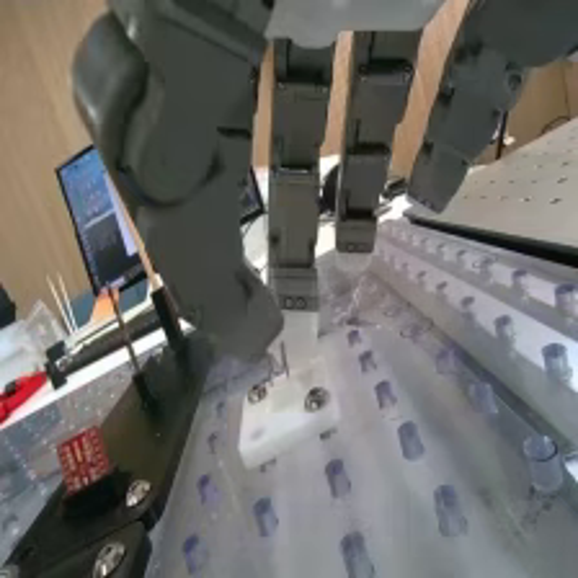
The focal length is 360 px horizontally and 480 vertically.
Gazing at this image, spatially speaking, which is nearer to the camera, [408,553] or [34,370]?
[408,553]

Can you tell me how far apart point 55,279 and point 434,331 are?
10.582 feet

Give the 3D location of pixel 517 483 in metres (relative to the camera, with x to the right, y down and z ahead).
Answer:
(0.054, 0.035, 0.084)

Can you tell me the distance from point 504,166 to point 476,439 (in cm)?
30.2

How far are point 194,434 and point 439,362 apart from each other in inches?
4.60

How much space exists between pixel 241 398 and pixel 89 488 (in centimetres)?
7.2

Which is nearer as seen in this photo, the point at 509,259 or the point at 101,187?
the point at 509,259

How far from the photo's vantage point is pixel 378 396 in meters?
0.13

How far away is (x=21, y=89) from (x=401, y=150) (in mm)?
2744

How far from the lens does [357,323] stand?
0.640 feet

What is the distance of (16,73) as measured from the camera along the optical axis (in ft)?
8.25

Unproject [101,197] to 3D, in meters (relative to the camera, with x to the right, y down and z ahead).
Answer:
(-0.549, -0.197, 1.011)

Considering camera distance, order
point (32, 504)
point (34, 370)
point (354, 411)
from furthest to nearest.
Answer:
point (34, 370)
point (32, 504)
point (354, 411)

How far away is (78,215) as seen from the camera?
102.3cm

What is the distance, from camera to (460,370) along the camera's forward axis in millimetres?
125

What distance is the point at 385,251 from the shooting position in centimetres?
28.0

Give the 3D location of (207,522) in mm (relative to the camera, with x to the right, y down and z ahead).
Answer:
(-29, 60, 120)

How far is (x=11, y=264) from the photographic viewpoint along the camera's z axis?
2.70 meters

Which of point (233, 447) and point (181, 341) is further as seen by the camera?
point (181, 341)

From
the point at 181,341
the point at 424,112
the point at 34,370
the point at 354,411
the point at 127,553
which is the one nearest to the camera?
the point at 127,553

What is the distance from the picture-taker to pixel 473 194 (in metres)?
0.30

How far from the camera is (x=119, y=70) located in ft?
0.21

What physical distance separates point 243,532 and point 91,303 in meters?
2.68
